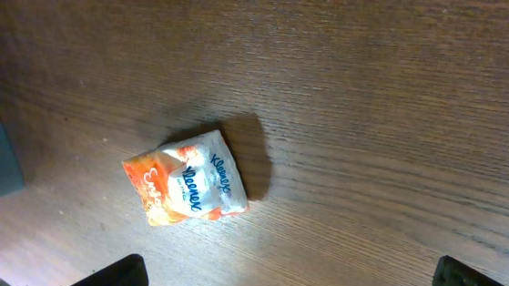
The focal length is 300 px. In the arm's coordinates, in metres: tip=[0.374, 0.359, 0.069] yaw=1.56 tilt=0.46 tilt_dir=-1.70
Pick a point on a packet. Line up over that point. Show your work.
Packet: pixel (187, 178)
Where the gripper would land: (351, 182)
Offset right in the picture ≈ -0.086 m
Offset up in the picture ≈ -0.003 m
Picture right, in the arm's axes = (cos(yaw), sin(yaw)) = (cos(1.56), sin(1.56)) = (0.011, 1.000)
Picture up, in the arm's axes = (-sin(yaw), cos(yaw)) = (-1.000, 0.011)
Move = offset right × picture right + offset up × picture up = -0.086 × (0.011, 1.000) + (-0.003) × (-1.000, 0.011) = (0.002, -0.086) m
Target = tip + move = (0.374, 0.359) + (0.002, -0.086) = (0.376, 0.273) m
Distance to move = √(0.002² + (-0.086)²) = 0.086 m
Already lined up (within 0.02 m)? 0.086 ≥ 0.02, so no
